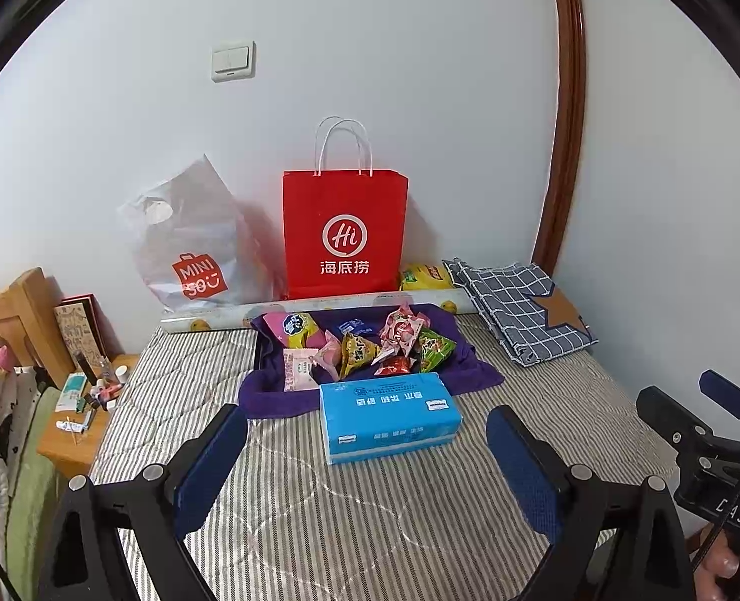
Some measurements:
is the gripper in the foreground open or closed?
open
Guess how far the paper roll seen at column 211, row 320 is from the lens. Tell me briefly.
It's roughly 20.3 in from the lens.
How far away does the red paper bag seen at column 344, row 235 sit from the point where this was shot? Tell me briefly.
Maybe 22.4 in.
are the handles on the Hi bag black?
no, they're white
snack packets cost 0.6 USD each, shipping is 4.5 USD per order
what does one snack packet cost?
0.6 USD
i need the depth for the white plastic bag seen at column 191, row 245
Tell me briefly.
18.1 in, roughly.
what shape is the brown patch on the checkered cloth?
a star
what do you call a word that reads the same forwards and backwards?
a palindrome
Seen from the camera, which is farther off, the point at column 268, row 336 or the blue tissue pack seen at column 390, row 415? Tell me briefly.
It's the point at column 268, row 336.
